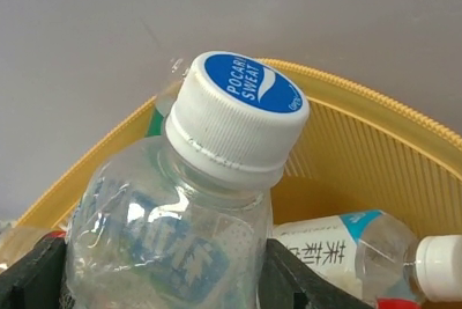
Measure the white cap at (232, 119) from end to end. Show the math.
Real size ≈ 3.2 cm
Edge pixels: (178, 95), (293, 146)
Size in pixels = sqrt((293 - 178)^2 + (146 - 95)^2) = 126 px
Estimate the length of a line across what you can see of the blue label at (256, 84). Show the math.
Real size ≈ 2.7 cm
Edge pixels: (207, 60), (301, 107)
Size in pixels = sqrt((301 - 207)^2 + (107 - 60)^2) = 105 px
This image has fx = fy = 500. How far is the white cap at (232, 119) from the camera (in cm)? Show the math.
Distance = focal length * real size / size in pixels = 500 * 3.2 / 126 = 12.7 cm
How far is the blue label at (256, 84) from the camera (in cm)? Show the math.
Distance = focal length * real size / size in pixels = 500 * 2.7 / 105 = 12.9 cm
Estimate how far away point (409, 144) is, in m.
0.231
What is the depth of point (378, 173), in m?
0.274
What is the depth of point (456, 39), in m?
0.258
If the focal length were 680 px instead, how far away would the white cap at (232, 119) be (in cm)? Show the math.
Distance = focal length * real size / size in pixels = 680 * 3.2 / 126 = 17.3 cm
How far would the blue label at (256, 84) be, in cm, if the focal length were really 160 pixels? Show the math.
Distance = focal length * real size / size in pixels = 160 * 2.7 / 105 = 4.1 cm
